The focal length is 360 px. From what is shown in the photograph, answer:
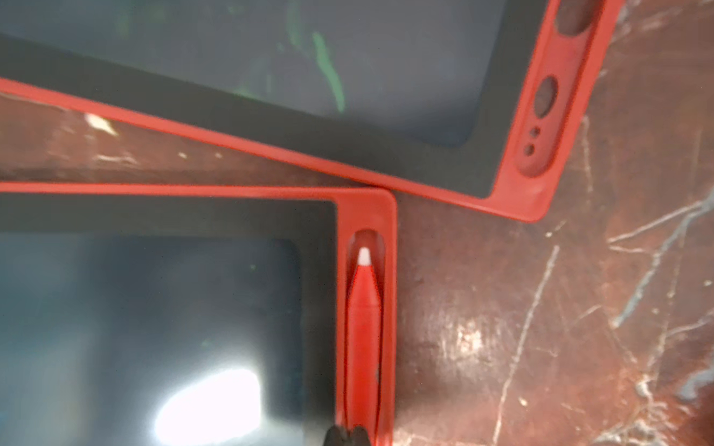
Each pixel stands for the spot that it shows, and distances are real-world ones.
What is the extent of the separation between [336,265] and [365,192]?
0.062 feet

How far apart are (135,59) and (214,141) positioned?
0.97 inches

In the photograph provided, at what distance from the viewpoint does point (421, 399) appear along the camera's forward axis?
105 mm

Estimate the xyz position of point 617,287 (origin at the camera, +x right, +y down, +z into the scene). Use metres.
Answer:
(0.071, 0.017, 0.101)

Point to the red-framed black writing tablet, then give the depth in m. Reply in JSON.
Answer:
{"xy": [59, 312], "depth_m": 0.094}

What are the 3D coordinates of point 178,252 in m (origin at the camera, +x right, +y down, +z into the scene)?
(-0.047, 0.007, 0.093)

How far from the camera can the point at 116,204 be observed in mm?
90

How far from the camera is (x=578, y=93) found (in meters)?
0.09

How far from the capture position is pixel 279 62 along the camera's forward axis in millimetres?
86

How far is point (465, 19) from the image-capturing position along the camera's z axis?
8.6 centimetres

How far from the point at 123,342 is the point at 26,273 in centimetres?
3.0

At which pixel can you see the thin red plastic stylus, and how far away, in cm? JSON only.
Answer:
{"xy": [363, 322], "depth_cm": 9.6}

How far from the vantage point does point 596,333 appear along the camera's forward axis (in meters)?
0.10

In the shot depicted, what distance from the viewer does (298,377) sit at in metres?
0.10

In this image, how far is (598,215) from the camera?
0.320 feet
